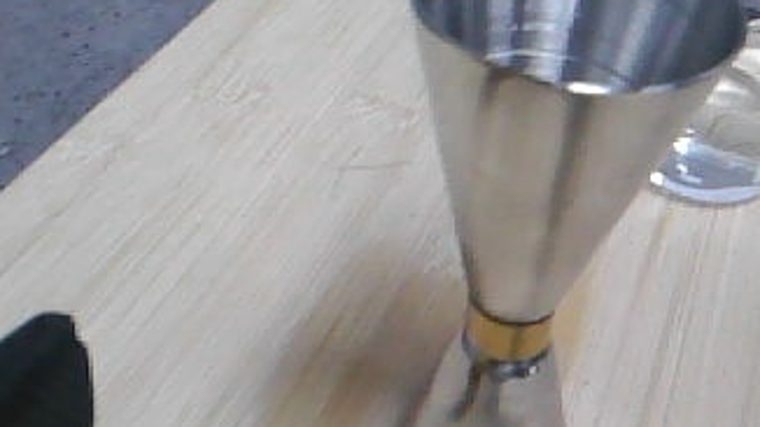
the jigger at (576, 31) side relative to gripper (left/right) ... right
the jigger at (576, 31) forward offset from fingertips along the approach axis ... 7 cm
